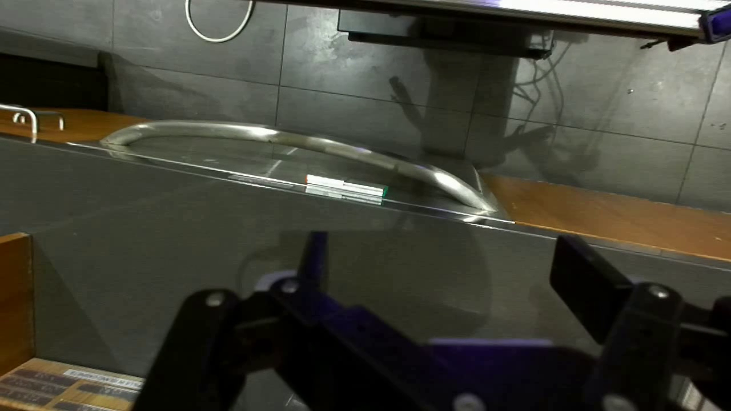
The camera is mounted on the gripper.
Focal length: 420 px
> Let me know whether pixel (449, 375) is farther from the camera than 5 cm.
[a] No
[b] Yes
b
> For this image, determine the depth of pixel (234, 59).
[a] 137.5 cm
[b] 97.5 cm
a
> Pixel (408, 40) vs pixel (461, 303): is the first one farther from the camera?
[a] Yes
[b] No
a
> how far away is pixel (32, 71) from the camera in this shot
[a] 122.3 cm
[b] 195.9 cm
a
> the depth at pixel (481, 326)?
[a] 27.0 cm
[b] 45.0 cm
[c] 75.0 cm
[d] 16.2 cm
b
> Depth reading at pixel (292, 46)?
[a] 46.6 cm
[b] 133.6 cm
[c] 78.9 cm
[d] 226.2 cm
b
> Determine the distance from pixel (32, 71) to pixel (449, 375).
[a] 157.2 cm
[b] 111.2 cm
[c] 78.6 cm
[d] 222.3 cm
a
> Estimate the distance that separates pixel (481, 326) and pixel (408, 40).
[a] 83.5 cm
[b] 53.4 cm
a
